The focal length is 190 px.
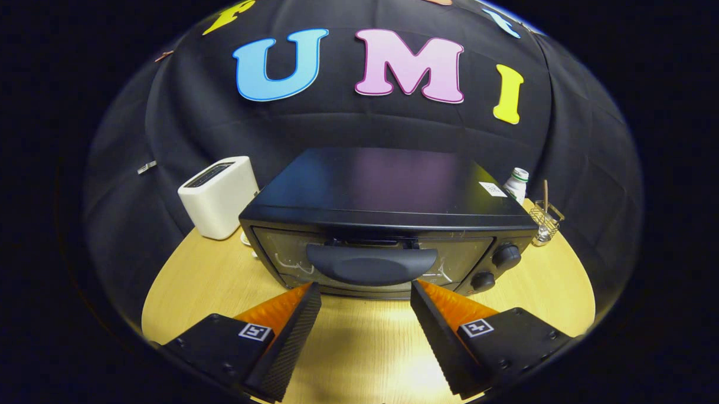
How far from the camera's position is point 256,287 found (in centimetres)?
26.1

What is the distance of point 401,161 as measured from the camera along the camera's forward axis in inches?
10.63

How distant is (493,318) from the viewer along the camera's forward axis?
6.0 centimetres

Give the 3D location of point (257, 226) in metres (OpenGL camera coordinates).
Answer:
(-0.098, -0.027, -0.167)

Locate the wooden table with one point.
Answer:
(550,282)

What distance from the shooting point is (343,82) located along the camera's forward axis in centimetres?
50.4

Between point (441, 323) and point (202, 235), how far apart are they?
1.724ft

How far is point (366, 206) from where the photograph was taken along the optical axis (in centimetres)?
17.4

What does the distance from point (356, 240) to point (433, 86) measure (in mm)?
650

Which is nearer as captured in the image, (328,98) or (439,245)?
(439,245)

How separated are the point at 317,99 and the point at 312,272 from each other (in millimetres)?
583

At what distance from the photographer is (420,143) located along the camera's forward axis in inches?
25.21

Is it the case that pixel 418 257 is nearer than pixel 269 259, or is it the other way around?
pixel 418 257

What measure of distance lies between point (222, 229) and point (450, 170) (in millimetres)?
467

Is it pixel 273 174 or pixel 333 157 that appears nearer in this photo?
pixel 333 157

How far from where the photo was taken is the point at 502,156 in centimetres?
66.5

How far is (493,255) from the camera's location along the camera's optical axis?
16.6cm

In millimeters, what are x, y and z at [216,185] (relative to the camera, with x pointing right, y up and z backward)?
(-316, 44, -340)
